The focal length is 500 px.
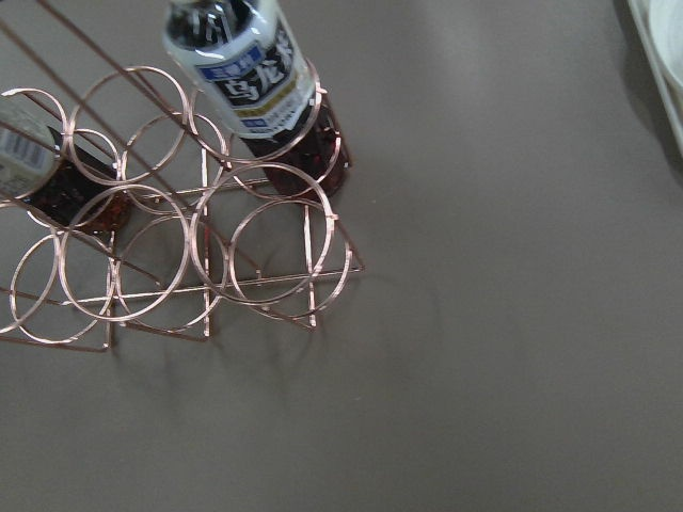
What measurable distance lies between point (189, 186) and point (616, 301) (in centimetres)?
34.9

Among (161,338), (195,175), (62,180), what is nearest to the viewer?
(62,180)

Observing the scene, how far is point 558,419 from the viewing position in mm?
335

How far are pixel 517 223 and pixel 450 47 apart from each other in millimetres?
166

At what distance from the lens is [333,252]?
394mm

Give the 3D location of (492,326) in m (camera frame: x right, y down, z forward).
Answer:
(0.109, 0.049, 0.358)

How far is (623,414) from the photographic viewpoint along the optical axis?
12.96 inches

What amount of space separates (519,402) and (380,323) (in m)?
0.11

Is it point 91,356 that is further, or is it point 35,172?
point 91,356

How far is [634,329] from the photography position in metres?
0.34

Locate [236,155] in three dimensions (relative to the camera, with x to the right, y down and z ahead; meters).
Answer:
(-0.092, -0.091, 0.433)

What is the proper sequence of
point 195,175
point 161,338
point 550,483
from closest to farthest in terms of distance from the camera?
point 550,483, point 161,338, point 195,175

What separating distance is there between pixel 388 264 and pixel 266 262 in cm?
9.9

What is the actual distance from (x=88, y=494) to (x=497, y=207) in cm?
38.3

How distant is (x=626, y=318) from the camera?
1.129 feet

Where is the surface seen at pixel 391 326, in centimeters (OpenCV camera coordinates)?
(3.7, 5.1, 37.1)

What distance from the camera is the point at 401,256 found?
38.3 cm

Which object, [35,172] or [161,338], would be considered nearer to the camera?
[35,172]

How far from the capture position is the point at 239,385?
38.0 centimetres

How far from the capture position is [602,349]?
1.121 ft

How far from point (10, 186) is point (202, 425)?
0.21 meters

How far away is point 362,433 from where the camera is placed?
35.5 cm

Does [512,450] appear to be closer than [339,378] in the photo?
Yes
